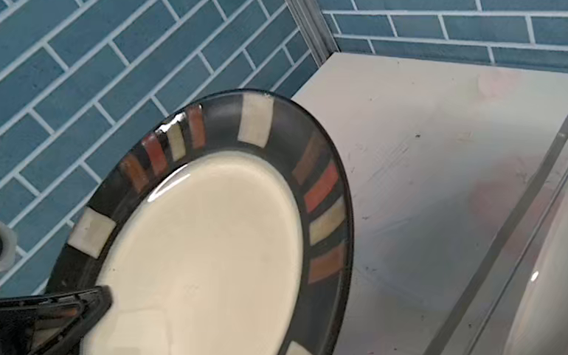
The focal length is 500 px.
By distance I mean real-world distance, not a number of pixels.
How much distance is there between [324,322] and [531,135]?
0.39 metres

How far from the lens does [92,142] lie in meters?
0.70

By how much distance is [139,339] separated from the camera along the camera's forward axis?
0.29 metres

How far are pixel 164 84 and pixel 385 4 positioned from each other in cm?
33.0

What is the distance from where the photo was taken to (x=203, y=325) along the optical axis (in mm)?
264

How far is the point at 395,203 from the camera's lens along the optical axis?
1.732ft

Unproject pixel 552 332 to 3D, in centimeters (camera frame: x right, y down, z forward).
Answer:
(10.9, 5.9, 18.5)

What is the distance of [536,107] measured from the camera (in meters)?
0.52

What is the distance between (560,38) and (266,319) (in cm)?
49.1

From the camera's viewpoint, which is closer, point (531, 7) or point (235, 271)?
point (235, 271)

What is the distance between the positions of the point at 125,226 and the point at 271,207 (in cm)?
11.5

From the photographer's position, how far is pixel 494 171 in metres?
0.49

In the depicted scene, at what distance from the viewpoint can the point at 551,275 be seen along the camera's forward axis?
0.18m

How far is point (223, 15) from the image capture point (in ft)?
2.55

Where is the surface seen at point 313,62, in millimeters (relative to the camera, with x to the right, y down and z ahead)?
(58, -182, 890)

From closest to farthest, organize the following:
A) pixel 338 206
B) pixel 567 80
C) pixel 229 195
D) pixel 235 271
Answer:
pixel 338 206 < pixel 235 271 < pixel 229 195 < pixel 567 80

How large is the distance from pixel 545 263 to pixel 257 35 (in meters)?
0.69

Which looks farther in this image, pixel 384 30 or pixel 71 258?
pixel 384 30

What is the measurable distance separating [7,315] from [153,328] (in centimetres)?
8.3

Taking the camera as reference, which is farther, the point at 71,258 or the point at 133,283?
the point at 71,258

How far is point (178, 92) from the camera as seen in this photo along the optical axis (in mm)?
757

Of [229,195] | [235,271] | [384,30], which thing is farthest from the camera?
[384,30]

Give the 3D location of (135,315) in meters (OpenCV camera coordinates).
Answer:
(-0.085, 0.077, 0.295)
